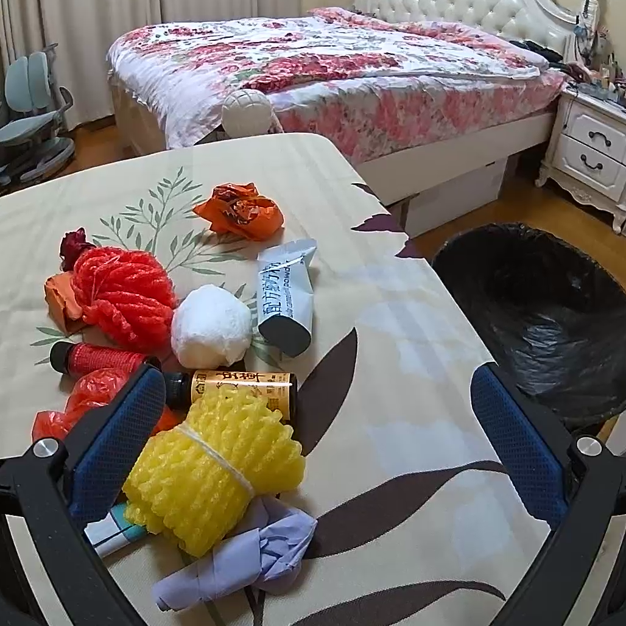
(1) I'd like the distance from the camera to the orange wrapper at pixel 234,206. Tell me briefly.
Solution: It's about 0.268 m away.
(2) how wide would u say the orange wrapper at pixel 234,206 is
Tell me briefly.
Solution: Best guess: 0.055 m.
(3) I want to know how far the white ball at pixel 248,110 is from the camera. Tell me briefly.
Solution: About 0.591 m from the camera.
(4) what's the real distance the white ball at pixel 248,110 to the orange wrapper at pixel 234,206
Tell me briefly.
Solution: Roughly 0.393 m.
